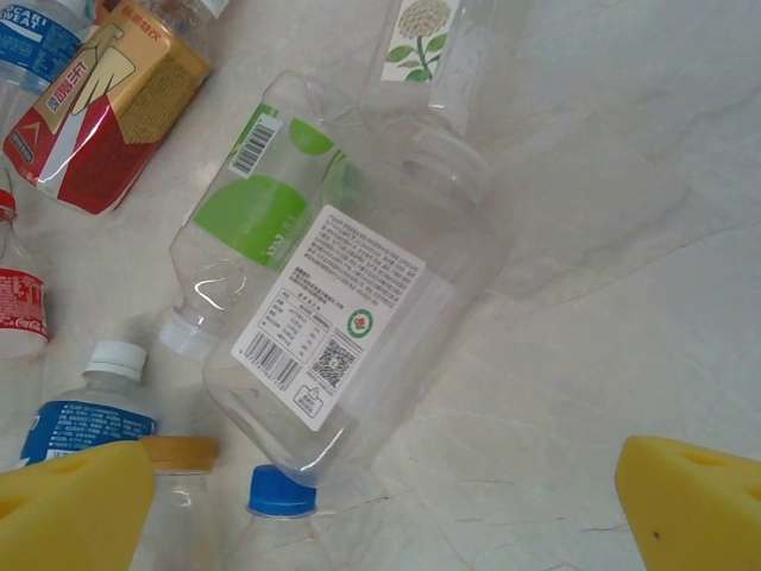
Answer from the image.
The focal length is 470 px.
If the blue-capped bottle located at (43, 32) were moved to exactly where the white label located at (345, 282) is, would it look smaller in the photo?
No.

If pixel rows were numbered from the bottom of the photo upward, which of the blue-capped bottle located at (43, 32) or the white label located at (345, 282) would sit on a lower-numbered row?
The white label.

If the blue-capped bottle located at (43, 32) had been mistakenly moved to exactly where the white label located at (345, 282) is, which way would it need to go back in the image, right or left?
Left.

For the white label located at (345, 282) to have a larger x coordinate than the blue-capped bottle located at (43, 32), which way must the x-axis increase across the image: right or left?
Right.

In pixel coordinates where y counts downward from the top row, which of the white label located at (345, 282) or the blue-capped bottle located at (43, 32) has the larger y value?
The white label.

